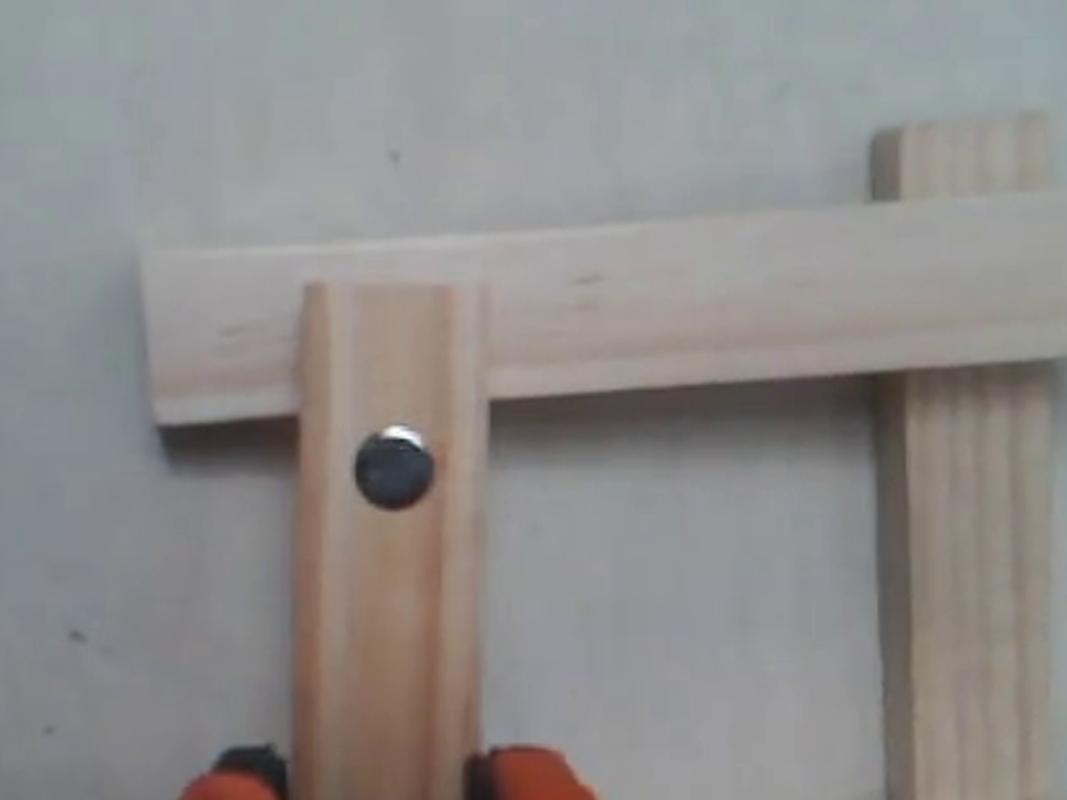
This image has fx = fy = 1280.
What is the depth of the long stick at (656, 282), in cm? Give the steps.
Actual span ≈ 1.6 cm
Edges: (653, 225), (664, 385)
Span in pixels = √((664 − 653)² + (385 − 225)²) = 160 px
Depth = focal length × actual span / span in pixels = 1280 × 1.6 / 160 = 12.8 cm
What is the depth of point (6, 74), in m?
0.126
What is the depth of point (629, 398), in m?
0.145
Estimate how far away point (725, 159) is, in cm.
14.3
